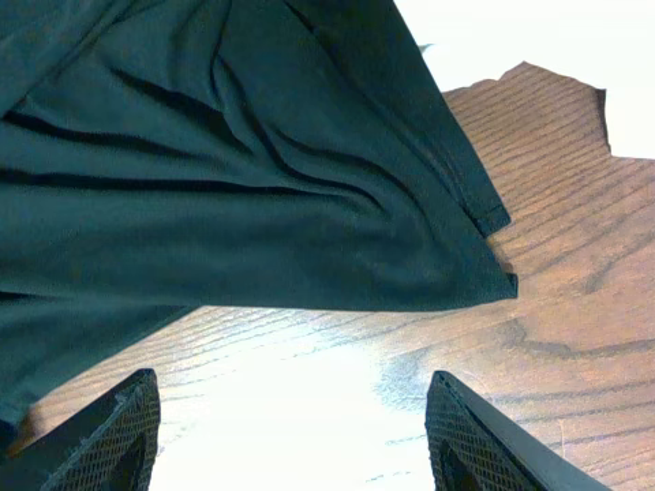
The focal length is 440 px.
Cutting the print down the middle and keeping only the right piece, would you still have most of the black garment near column 143, row 158?
a: no
b: yes
Answer:
a
Is it true that the part of the black garment near column 143, row 158 is anywhere but the left half of the image?
a: no
b: yes
Answer:
a
